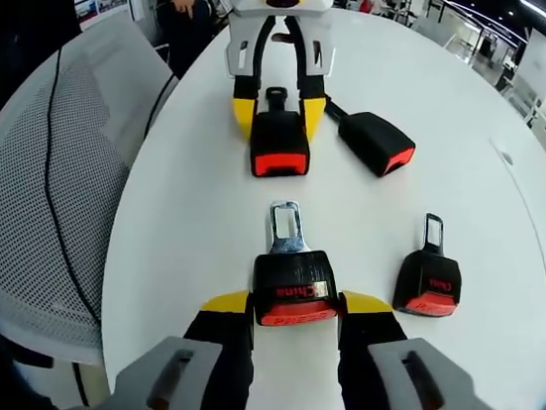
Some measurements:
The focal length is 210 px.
Say the depth of the point at (x=221, y=211). (Unit: mm) Tell me briefly. Roughly 174 millimetres.
Which of these is closer to the viewer: the point at (x=431, y=124) or the point at (x=153, y=258)? Tell me briefly. Going with the point at (x=153, y=258).
From where this photo was taken, how far away is the point at (x=410, y=217)? (Unit: mm) Tell me briefly. Around 163 millimetres.
Give an estimate of the distance between the point at (x=410, y=217) and the point at (x=420, y=205). (Unit: mm) Tell me briefly. About 21 millimetres, straight-line.
camera to the point at (x=322, y=225) distance pls
(Unit: mm) Tell me briefly. 164 millimetres, roughly.
How far do you reckon the point at (x=431, y=124) is from the point at (x=322, y=225)? (Unit: mm) Tell me briefly. roughly 258 millimetres
How far into the scene is the point at (x=420, y=205), counting from the camera? (Unit: mm) Answer in a sentence. That's 169 millimetres.
